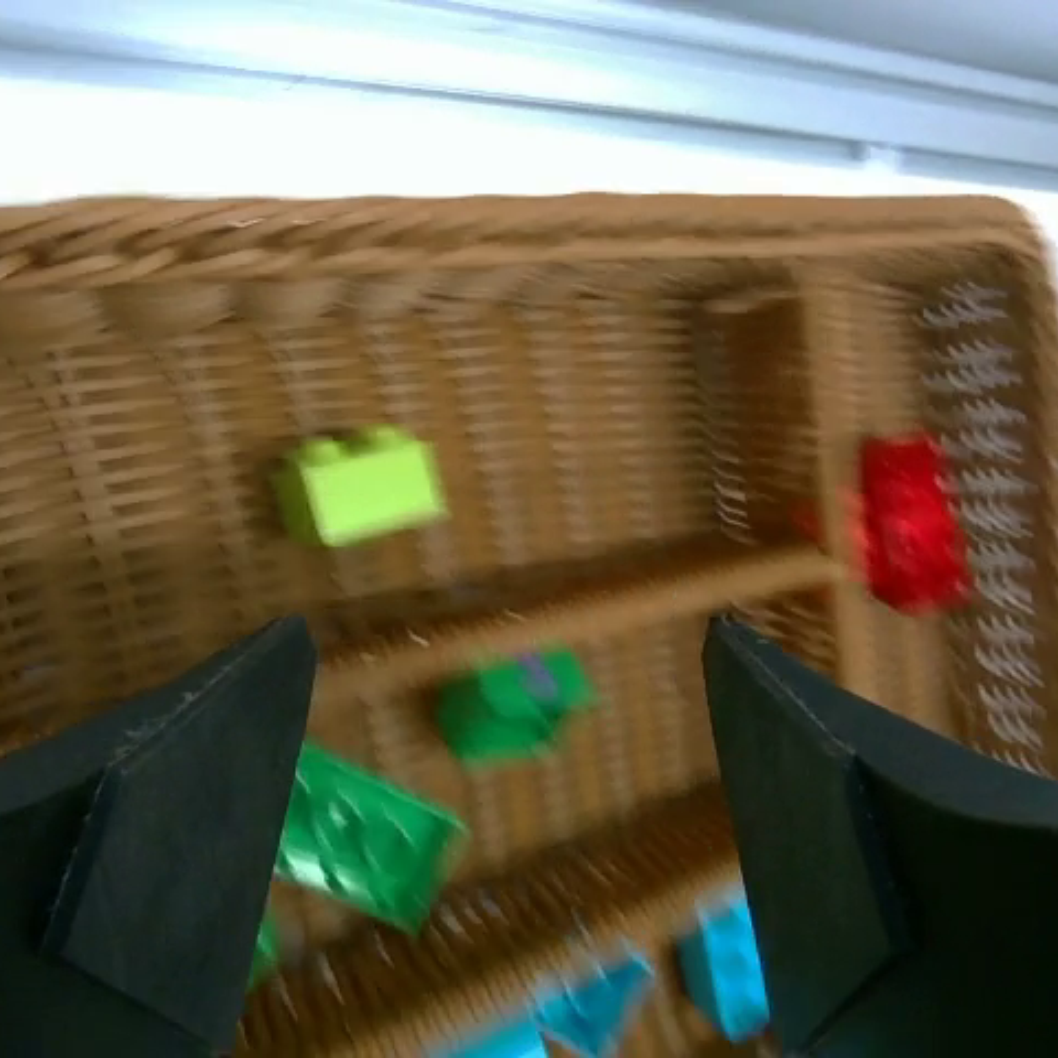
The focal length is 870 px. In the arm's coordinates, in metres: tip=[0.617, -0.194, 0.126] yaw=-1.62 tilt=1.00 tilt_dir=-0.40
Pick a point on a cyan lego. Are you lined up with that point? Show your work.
Cyan lego: pixel (719, 957)
Going straight down, the gripper lands at: (341, 609)
Offset right in the image ≈ 0.124 m
Offset up in the image ≈ -0.118 m
Image right, in the arm's axes = (cos(yaw), sin(yaw)) = (cos(-1.62), sin(-1.62)) = (-0.049, -0.999)
Image up, in the arm's axes = (-sin(yaw), cos(yaw)) = (0.999, -0.049)
Move = offset right × image right + offset up × image up = 0.124 × (-0.049, -0.999) + (-0.118) × (0.999, -0.049) = (-0.124, -0.118) m
Target = tip + move = (0.617, -0.194) + (-0.124, -0.118) = (0.493, -0.312) m
Length of the move = √((-0.124)² + (-0.118)²) = 0.171 m
Lined up (within 0.02 m)? 0.171 ≥ 0.02, so no
